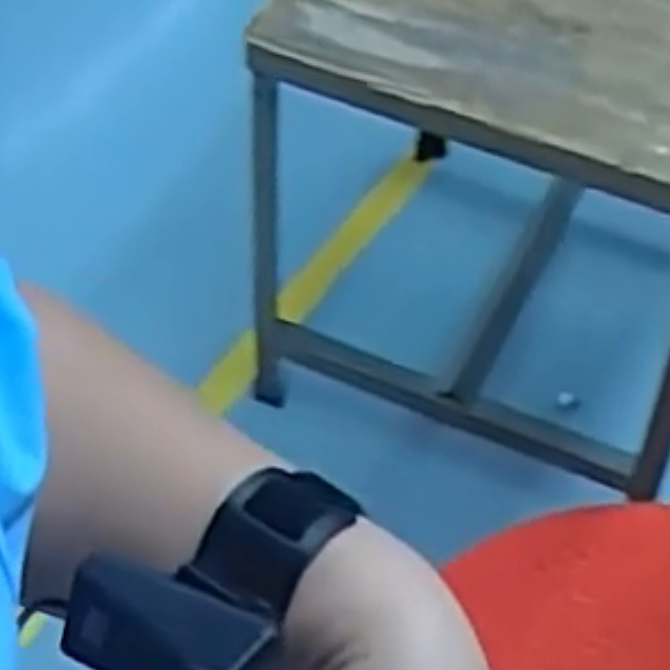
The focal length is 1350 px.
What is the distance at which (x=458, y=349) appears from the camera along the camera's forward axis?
4.819ft

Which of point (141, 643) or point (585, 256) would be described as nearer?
point (141, 643)

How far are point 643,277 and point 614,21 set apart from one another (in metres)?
0.433

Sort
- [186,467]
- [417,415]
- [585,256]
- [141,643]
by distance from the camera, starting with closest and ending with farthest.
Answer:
[141,643] < [186,467] < [417,415] < [585,256]

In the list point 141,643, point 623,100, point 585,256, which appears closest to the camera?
point 141,643

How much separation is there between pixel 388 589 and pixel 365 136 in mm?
940

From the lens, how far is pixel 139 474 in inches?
17.93

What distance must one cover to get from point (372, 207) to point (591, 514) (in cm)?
47.1

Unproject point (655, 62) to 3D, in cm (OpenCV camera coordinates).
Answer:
(24.7, -21.0, 102.8)

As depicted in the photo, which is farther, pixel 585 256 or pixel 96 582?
pixel 585 256

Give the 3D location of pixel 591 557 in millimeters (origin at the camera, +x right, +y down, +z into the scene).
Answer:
(196, 169, 1036)

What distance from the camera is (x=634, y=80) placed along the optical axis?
3.361 ft

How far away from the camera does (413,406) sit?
4.194 ft

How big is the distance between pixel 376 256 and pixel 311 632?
3.771ft

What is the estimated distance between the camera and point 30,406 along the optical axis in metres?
0.387

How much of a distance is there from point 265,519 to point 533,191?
1.110 m

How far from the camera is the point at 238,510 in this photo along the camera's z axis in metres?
0.421

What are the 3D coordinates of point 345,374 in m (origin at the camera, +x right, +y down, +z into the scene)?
(0.010, 0.038, 1.302)

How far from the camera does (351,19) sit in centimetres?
101.6

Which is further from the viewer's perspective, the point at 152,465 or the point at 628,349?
the point at 628,349

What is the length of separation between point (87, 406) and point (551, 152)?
1.901 feet

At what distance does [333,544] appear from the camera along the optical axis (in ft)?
1.362

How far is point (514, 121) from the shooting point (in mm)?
956
